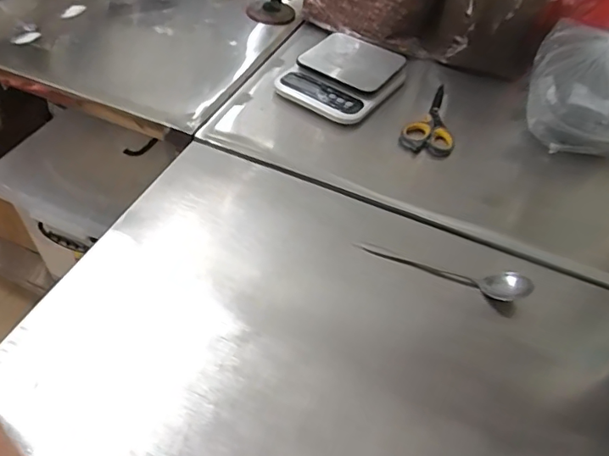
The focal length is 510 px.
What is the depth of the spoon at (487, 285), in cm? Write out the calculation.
Edge pixels: (357, 246), (530, 280)
Real span parallel to the image plane ~ 19.0 cm
Apparent span = sqrt((530 - 357)**2 + (280 - 246)**2) = 176 px
Depth = focal length * real span / apparent span = 510 * 19.0 / 176 = 55.1 cm
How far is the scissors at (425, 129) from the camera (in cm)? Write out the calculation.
Edge pixels: (442, 84), (442, 158)
Real span parallel to the image plane ~ 10.9 cm
Apparent span = 158 - 84 = 74 px
Depth = focal length * real span / apparent span = 510 * 10.9 / 74 = 75.1 cm
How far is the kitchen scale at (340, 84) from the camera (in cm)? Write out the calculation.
Edge pixels: (274, 86), (406, 59)
Real span parallel to the image plane ~ 21.1 cm
Apparent span = sqrt((406 - 274)**2 + (86 - 59)**2) = 135 px
Depth = focal length * real span / apparent span = 510 * 21.1 / 135 = 79.7 cm
